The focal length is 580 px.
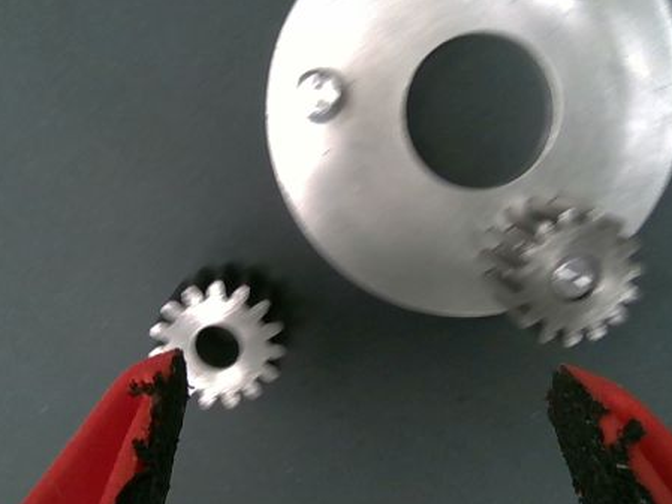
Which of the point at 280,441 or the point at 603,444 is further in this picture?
the point at 280,441

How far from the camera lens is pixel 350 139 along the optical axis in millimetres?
183

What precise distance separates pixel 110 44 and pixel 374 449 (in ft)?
0.54

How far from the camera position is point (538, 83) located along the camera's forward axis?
7.41 inches

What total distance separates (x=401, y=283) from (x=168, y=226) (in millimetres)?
80

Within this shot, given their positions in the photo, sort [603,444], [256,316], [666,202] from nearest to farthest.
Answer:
[603,444] < [256,316] < [666,202]

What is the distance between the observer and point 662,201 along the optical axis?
20.1 cm

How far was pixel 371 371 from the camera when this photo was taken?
0.680 ft

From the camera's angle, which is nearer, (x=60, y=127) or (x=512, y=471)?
(x=60, y=127)

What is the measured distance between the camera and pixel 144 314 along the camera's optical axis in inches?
7.78

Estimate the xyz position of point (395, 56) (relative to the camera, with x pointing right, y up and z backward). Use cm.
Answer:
(1.8, 6.0, -17.8)

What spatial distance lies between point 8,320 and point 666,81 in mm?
231

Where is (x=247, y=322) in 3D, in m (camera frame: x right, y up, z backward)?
(-0.027, -0.021, -0.175)

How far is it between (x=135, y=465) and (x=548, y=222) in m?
0.14

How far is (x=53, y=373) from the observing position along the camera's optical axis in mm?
200

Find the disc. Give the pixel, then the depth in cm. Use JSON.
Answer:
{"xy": [343, 189], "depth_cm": 18.6}

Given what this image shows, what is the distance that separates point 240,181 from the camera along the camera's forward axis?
0.19m

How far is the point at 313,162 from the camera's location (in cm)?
18.4
